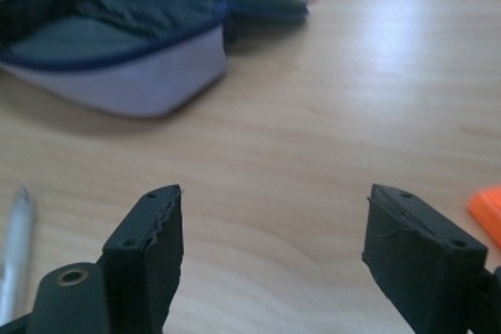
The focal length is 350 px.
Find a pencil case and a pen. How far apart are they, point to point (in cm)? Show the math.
Pencil case: pixel (126, 56), depth: about 20.3 cm
Pen: pixel (13, 265), depth: about 15.9 cm
Difference across the image: about 12.0 cm
Depth difference = 20.3 - 15.9 = 4.4 cm
Distance = sqrt(difference across the image^2 + depth difference^2) = sqrt(12.0^2 + 4.4^2) = 12.8 cm
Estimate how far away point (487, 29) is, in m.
0.279
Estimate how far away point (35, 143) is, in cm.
22.9
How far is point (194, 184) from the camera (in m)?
0.193
